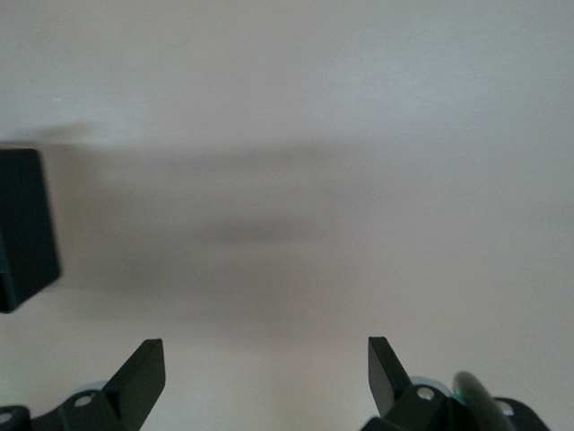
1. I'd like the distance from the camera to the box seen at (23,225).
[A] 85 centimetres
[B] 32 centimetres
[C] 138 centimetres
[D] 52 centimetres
[D]
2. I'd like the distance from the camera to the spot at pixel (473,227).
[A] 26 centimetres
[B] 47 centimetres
[B]
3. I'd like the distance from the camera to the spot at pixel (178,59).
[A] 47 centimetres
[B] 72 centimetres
[A]
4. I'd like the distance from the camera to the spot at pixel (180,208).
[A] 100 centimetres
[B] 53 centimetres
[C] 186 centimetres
[B]
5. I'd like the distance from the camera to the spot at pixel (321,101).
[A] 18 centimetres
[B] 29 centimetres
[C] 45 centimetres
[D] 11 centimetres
[C]
